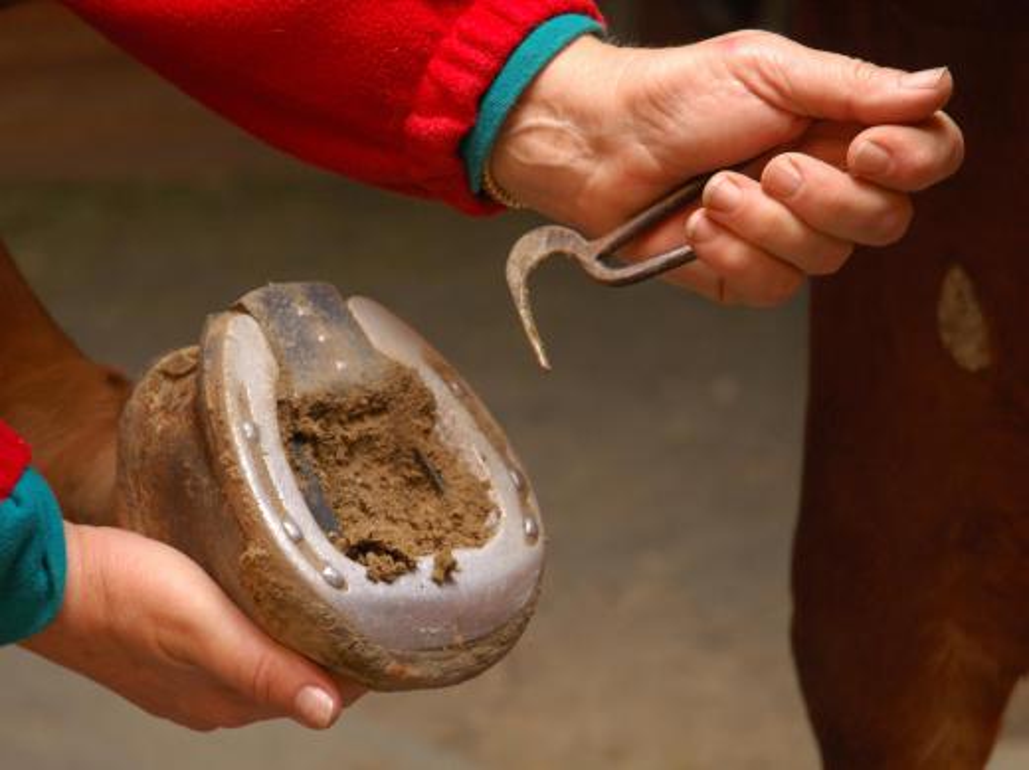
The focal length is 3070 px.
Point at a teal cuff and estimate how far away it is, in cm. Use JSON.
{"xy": [517, 86], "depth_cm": 107.4}
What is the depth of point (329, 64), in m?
1.106
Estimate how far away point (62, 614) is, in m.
1.019
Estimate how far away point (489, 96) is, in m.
1.077
